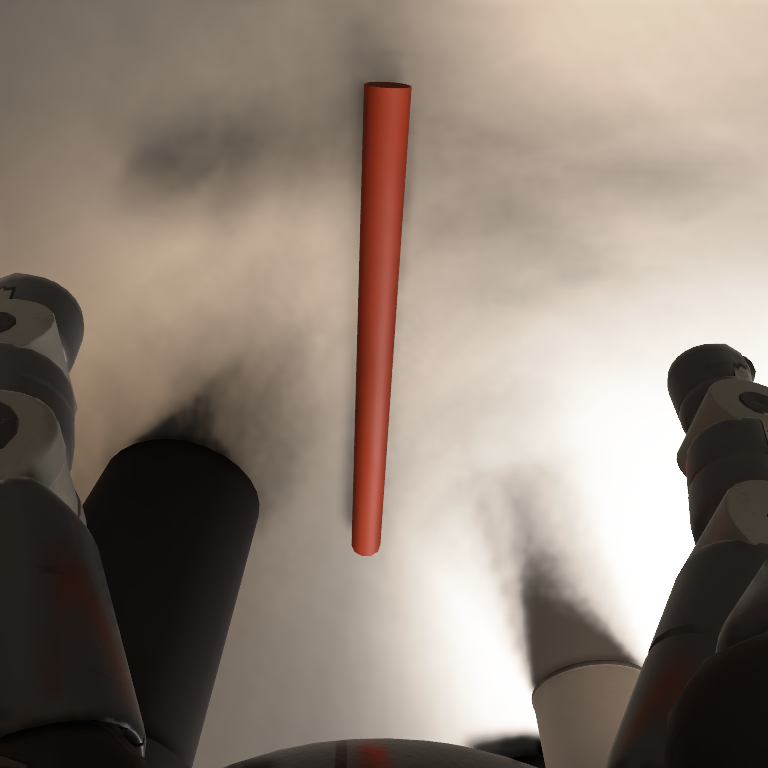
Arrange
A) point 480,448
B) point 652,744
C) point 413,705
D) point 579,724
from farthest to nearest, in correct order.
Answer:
point 413,705
point 579,724
point 480,448
point 652,744

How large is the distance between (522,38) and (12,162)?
166mm

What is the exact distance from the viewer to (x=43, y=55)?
0.173m

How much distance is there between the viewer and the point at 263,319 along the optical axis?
0.222 meters

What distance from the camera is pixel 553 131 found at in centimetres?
18.3

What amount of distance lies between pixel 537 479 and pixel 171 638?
16.4 centimetres

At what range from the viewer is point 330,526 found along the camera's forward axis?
0.285 meters

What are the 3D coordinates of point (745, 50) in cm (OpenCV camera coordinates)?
(10.6, -9.7, 17.0)

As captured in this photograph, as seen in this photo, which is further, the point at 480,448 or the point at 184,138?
the point at 480,448

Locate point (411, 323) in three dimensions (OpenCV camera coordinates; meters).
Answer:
(0.011, -0.023, 0.222)

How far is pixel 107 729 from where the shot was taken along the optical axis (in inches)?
2.63

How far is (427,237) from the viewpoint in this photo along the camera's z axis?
7.98 inches

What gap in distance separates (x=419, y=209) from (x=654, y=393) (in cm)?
12.4

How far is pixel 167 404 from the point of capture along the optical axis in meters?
0.245

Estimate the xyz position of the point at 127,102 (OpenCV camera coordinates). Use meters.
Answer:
(-0.080, -0.087, 0.180)

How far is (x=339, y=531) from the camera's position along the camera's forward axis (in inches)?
11.29

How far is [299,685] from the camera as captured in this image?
0.366 metres

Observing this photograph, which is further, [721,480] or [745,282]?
[745,282]

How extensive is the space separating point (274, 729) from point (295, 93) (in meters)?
0.397

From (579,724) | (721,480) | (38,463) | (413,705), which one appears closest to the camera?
(38,463)

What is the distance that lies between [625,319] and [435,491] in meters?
0.113

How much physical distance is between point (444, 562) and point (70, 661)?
247 mm

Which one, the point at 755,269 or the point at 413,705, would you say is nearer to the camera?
the point at 755,269
